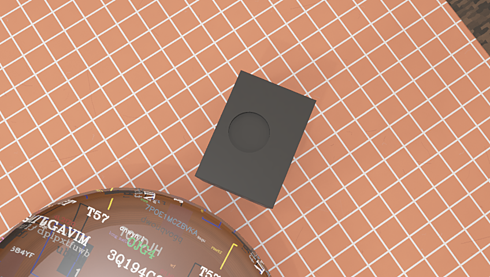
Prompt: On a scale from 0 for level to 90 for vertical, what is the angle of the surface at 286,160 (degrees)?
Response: 0 degrees

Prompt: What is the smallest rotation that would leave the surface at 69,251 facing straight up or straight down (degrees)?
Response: 0 degrees

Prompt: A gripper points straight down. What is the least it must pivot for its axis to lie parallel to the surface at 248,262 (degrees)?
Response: 52 degrees

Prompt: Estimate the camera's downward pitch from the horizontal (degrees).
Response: 81 degrees

